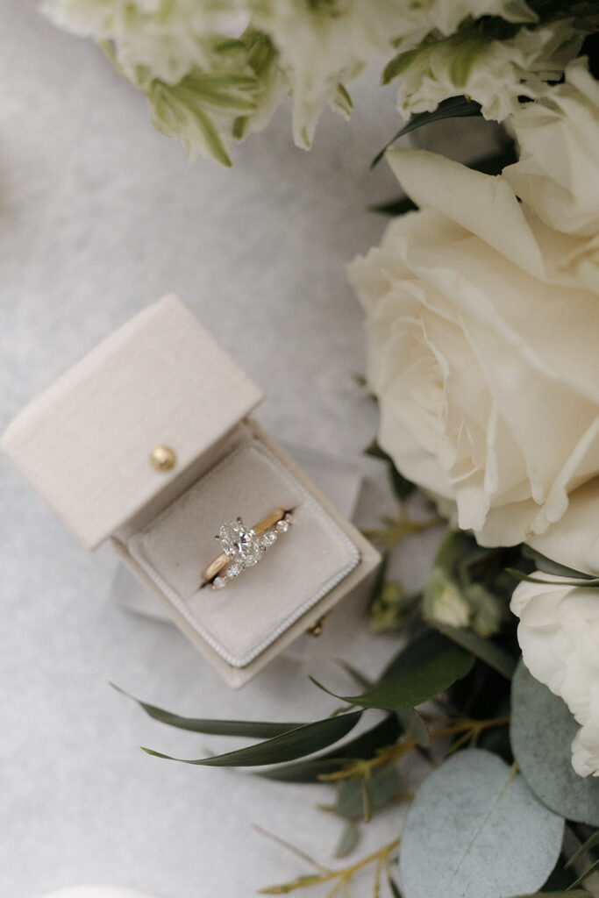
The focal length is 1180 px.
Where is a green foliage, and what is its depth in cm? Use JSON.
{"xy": [280, 744], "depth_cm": 21.8}
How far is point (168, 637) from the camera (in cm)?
28.3
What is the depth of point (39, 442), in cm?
22.0
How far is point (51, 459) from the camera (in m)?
0.22
